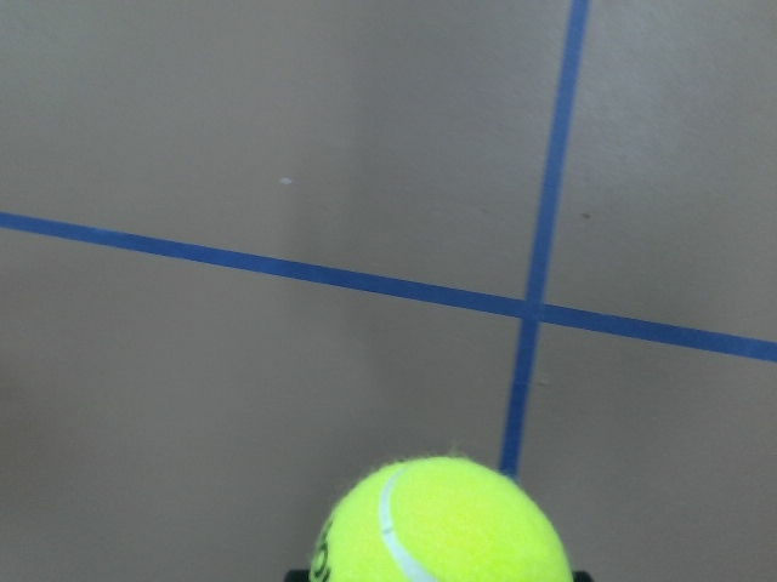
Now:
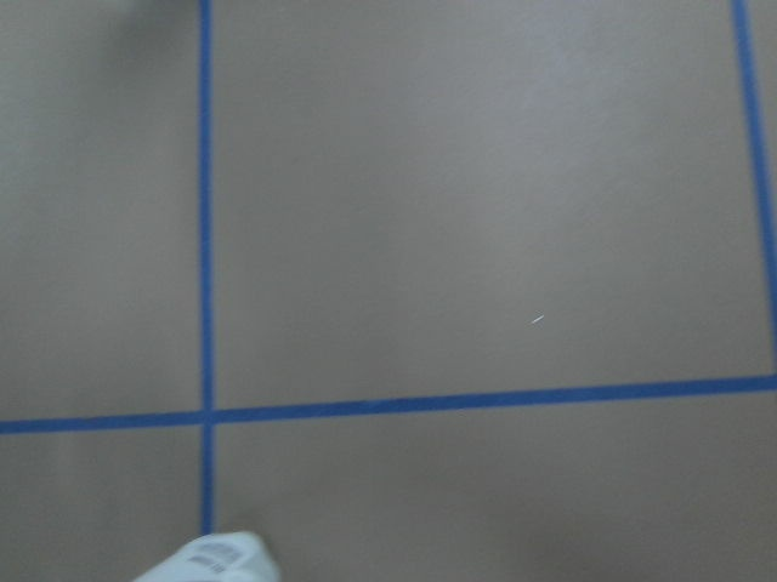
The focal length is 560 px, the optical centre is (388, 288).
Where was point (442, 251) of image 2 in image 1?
[210, 86]
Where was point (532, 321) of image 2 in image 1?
[279, 184]
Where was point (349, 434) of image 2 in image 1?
[60, 261]
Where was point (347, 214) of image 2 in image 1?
[127, 25]
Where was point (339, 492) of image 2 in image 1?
[34, 319]
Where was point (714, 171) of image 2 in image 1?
[528, 59]
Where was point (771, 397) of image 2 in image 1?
[507, 326]
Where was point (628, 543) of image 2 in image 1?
[304, 445]
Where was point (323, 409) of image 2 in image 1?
[43, 228]
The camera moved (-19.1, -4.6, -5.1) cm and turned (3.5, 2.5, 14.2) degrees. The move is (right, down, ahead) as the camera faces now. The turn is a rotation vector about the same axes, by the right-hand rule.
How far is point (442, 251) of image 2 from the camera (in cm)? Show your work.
Match in image 1: (210, 86)
Lens distortion: small
Without the rotation = (210, 86) rotated by (-3.5, -2.5, -14.2) degrees = (146, 173)
Parallax in x = 146 - 442 = -296 px
Pixels from centre = 146 - 388 = -242 px
Depth = (focal length * move right - pixels from centre * move ahead) / parallax = (560 * (-19.1) - (-242) * (-5.1)) / (-296) = (-10696 - 1234.2) / (-296) = -11930.2 / (-296) = 40.3 cm
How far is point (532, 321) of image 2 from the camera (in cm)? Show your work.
Match in image 1: (279, 184)
Lens distortion: small
Without the rotation = (279, 184) rotated by (-3.5, -2.5, -14.2) degrees = (236, 251)
Parallax in x = 236 - 532 = -296 px
Pixels from centre = 236 - 388 = -152 px
Depth = (focal length * move right - pixels from centre * move ahead) / parallax = (560 * (-19.1) - (-152) * (-5.1)) / (-296) = (-10696 - 775.2) / (-296) = -11471.2 / (-296) = 38.8 cm
